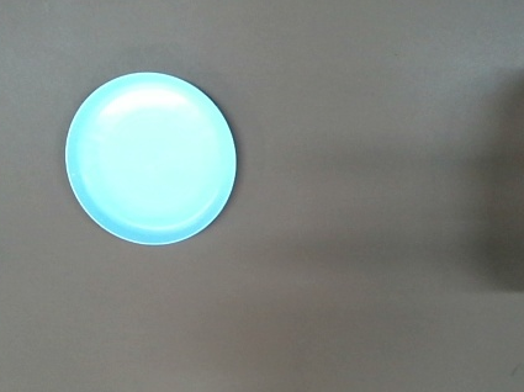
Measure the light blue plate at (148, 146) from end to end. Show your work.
Physical size ~ 18.3 cm
Edges: (89, 97), (212, 219)
Size in pixels = sqrt((212 - 89)**2 + (219 - 97)**2) = 173 px
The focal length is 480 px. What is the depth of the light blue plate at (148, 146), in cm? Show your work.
Distance = focal length * physical size / size in pixels = 480 * 18.3 / 173 = 50.8 cm
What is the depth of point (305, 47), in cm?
50.1
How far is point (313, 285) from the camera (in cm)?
57.5
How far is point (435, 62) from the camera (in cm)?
50.4
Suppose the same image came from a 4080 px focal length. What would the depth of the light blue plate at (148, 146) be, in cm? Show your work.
Distance = focal length * physical size / size in pixels = 4080 * 18.3 / 173 = 431.6 cm
